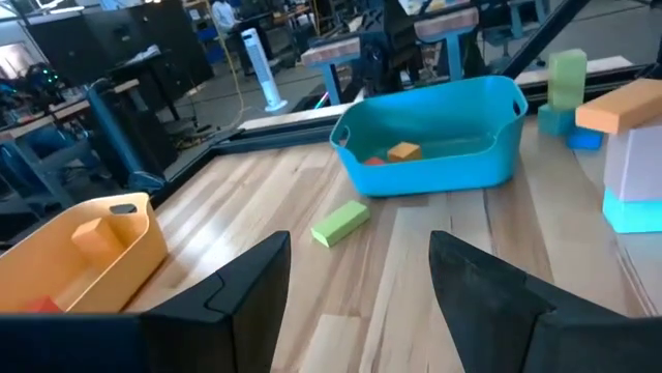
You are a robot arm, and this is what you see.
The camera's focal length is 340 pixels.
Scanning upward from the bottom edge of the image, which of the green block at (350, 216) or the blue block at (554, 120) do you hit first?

the green block

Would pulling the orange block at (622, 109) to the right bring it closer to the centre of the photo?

no

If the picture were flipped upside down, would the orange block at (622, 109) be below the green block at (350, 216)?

yes

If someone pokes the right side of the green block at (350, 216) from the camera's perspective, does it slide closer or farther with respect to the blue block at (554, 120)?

farther

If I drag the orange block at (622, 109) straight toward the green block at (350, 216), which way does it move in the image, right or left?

left

